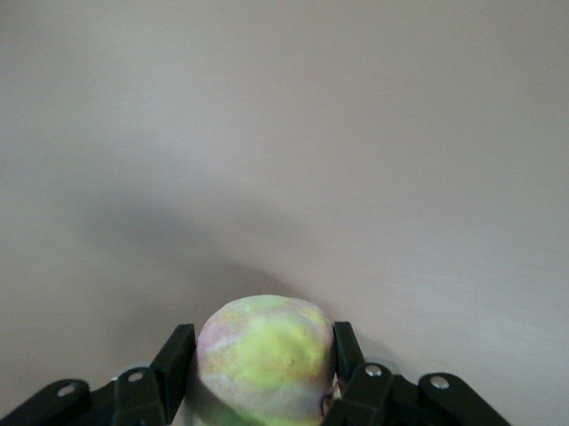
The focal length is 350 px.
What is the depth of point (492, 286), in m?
0.202
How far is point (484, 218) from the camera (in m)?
0.207
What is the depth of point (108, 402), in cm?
10.3
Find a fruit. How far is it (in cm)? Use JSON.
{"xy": [261, 370], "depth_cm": 12.1}
